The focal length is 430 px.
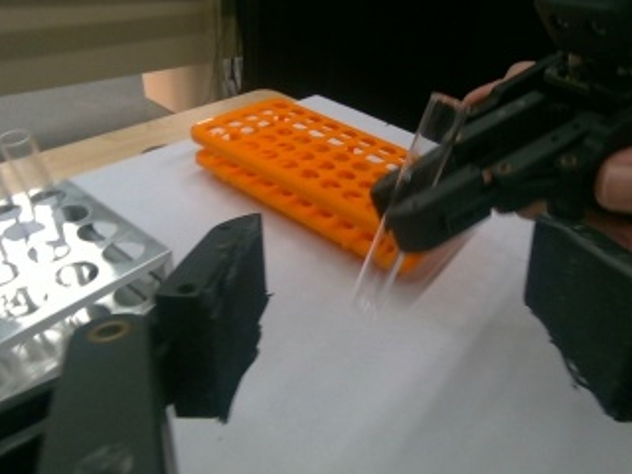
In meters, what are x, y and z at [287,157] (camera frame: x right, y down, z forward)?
(-0.024, -0.069, 0.376)

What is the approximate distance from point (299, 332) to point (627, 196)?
0.204 metres

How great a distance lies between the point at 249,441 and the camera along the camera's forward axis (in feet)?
0.745

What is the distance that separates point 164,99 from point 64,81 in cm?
68.1

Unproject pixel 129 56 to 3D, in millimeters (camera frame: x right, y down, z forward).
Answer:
(-655, -640, 1571)

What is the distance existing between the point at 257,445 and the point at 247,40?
55.20 inches

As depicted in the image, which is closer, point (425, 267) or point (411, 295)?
point (411, 295)

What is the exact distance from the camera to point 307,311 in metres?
0.301

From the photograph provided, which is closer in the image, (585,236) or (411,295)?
(585,236)

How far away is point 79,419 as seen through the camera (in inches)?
2.08

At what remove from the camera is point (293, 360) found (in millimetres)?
268

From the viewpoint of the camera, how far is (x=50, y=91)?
7.212 feet

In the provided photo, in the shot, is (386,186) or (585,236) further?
(386,186)

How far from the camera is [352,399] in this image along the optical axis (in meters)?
0.249

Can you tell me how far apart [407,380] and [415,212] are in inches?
5.76

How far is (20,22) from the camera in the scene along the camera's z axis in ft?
4.314

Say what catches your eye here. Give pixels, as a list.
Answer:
- clear test tube [429, 137]

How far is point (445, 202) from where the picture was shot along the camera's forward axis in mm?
154
